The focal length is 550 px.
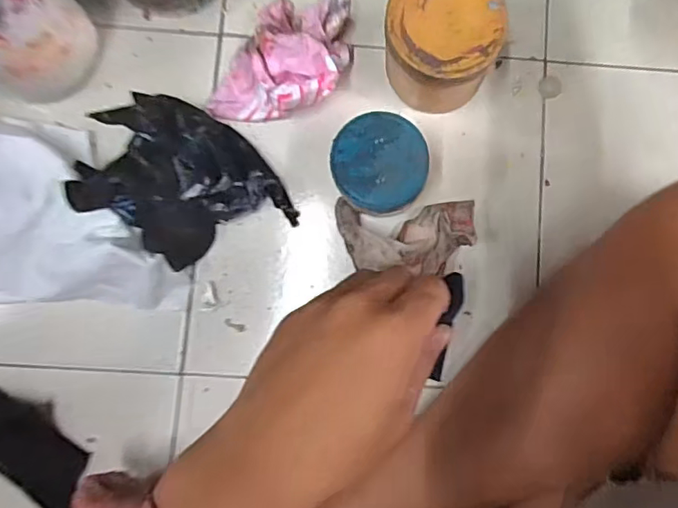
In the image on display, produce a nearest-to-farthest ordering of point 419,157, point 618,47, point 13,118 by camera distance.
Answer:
point 419,157 < point 618,47 < point 13,118

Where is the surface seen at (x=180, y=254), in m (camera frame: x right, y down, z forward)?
(-0.127, -0.004, 0.490)

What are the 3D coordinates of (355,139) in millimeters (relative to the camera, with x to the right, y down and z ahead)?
(14, -85, 398)

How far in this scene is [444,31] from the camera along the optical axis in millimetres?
376

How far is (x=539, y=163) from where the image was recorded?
1.558 ft

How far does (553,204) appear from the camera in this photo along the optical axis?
0.47 m

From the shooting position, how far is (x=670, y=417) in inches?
12.67

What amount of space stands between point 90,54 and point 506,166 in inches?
14.90

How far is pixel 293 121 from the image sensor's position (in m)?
0.49

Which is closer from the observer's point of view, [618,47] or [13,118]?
[618,47]

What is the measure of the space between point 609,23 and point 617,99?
7.5 cm

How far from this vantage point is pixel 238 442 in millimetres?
236

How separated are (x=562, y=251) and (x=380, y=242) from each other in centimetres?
16.9

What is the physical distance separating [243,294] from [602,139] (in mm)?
350

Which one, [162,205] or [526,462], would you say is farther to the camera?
[162,205]

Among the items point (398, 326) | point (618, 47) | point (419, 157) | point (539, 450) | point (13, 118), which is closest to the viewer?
point (398, 326)

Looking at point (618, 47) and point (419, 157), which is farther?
point (618, 47)

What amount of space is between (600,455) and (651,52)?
0.35 metres

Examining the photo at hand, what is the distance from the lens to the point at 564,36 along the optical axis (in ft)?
1.53

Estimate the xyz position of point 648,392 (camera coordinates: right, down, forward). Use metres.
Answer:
(0.192, 0.085, 0.324)

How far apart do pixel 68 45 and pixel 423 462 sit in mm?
428

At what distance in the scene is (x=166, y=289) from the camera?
49.2 cm

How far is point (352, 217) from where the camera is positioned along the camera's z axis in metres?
0.46
